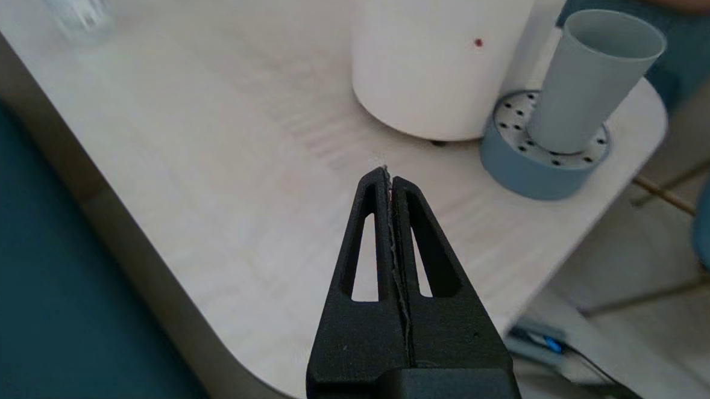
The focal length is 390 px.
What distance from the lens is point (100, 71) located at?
0.56 metres

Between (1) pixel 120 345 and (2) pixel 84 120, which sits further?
(1) pixel 120 345

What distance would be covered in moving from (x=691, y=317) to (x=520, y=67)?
116.3 centimetres

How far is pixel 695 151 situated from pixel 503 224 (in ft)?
4.12

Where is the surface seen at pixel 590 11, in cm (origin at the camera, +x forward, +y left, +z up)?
(34.3, -20.6, 16.5)

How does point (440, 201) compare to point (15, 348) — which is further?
point (15, 348)

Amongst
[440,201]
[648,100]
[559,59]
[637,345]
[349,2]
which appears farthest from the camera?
[637,345]

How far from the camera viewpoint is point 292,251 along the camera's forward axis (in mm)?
381

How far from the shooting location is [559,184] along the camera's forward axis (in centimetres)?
40.2

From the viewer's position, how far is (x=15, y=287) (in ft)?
2.21

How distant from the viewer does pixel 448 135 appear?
443 mm

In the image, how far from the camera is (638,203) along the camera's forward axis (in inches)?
53.49

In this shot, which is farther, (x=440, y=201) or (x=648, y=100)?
(x=648, y=100)

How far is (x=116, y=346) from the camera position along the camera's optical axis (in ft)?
2.01

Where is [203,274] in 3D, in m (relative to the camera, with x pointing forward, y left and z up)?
(0.363, 0.141, -0.069)

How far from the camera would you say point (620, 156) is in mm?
467

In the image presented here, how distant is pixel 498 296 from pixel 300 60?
1.410 feet

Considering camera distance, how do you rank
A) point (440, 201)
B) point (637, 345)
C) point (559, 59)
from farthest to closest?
point (637, 345), point (440, 201), point (559, 59)

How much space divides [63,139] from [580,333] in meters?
1.61

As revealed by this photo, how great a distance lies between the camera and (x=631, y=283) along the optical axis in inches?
46.44

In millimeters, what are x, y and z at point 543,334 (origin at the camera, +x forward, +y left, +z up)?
(1057, -510, -366)

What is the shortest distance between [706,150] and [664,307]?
0.51 metres

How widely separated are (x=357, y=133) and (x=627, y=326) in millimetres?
1072
